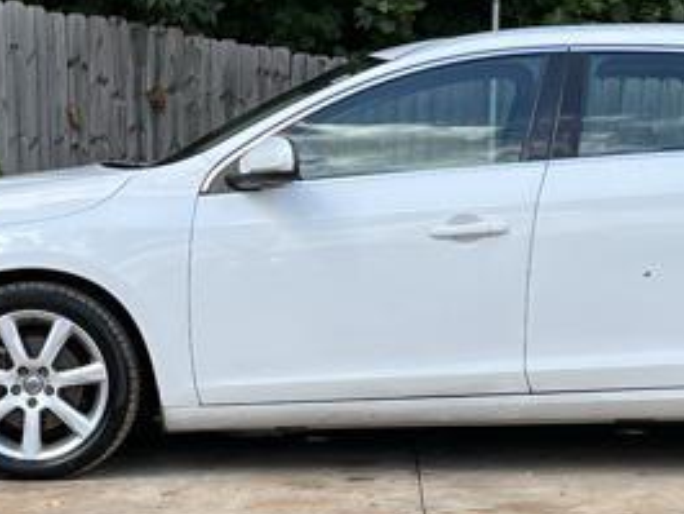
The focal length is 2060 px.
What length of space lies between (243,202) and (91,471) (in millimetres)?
1118

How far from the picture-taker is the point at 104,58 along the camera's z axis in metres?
13.3

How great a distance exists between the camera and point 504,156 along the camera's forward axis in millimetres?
7399

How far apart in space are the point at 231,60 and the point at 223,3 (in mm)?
2637

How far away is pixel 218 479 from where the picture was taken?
738cm

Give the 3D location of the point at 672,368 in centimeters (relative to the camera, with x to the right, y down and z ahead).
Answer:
(117, 39, 725)

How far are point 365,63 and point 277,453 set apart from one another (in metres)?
1.53

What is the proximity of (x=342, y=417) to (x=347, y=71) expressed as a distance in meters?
1.35

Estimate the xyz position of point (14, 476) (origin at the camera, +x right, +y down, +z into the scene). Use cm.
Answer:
(-116, 78, 733)

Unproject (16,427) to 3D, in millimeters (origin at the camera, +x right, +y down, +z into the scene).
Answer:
(-1154, 607, 7377)

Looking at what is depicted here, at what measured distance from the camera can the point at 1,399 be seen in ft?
24.1

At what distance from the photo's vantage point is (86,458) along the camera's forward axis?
7.33m

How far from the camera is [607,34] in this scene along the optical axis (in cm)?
756

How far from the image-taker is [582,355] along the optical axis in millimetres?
7249

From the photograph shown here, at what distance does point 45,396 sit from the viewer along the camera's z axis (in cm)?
733

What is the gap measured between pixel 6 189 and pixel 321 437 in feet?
5.53

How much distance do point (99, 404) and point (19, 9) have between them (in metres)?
5.89

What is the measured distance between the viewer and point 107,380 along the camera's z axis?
7.30 metres
